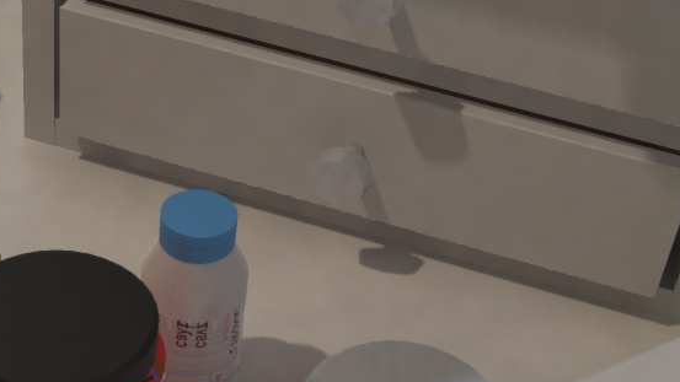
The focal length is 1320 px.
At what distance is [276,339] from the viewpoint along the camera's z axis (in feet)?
1.946

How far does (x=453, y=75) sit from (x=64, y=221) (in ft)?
0.660

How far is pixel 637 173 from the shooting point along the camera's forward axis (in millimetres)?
584

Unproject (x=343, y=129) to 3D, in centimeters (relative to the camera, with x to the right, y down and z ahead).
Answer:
(0.2, -2.9, 61.6)

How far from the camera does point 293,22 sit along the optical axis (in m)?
0.591

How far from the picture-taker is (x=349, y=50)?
23.83 inches

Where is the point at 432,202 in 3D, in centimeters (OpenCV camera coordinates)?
(4.4, 0.5, 62.4)

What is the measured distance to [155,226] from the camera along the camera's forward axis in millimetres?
646

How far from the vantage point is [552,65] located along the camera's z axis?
0.566m

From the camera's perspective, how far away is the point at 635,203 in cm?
59.2

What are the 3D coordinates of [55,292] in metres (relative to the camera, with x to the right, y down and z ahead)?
(-0.098, 0.035, 0.456)

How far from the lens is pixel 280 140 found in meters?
0.630

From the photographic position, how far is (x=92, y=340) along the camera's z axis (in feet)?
1.443
